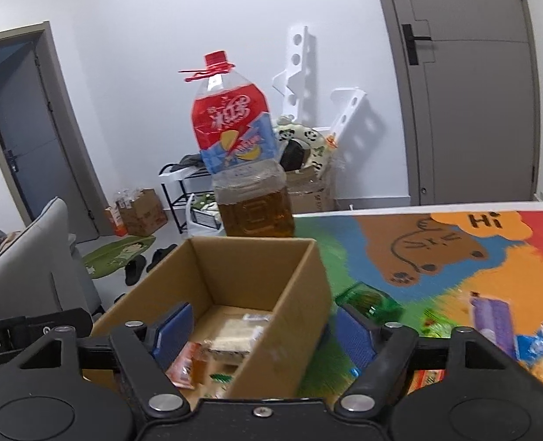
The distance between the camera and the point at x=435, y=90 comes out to 151 centimetres.
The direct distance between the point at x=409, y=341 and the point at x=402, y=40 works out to 180 centimetres.
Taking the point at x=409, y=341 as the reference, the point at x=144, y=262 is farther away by 195 centimetres.
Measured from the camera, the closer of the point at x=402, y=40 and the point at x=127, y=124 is the point at x=402, y=40.
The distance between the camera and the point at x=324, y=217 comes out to 54 centimetres.
